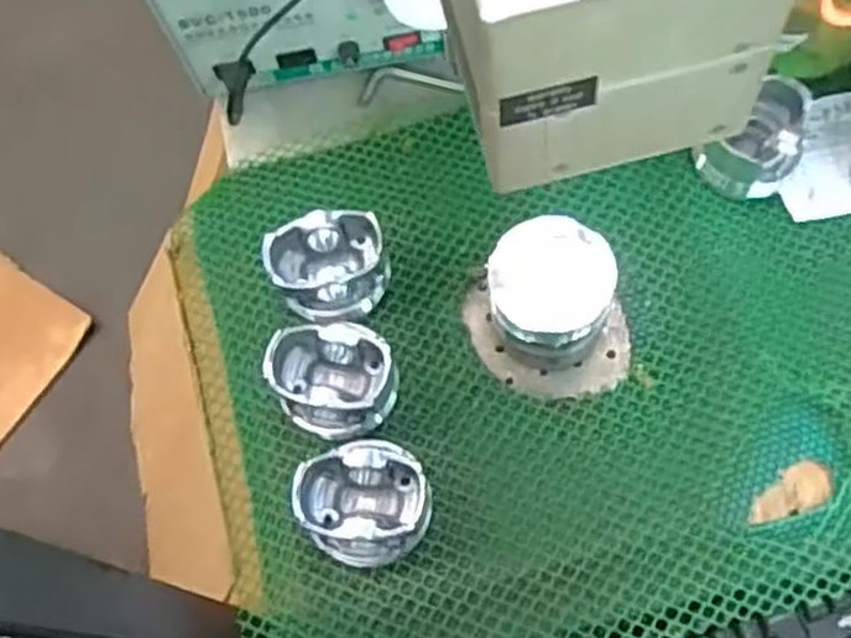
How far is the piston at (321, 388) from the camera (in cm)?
60.0
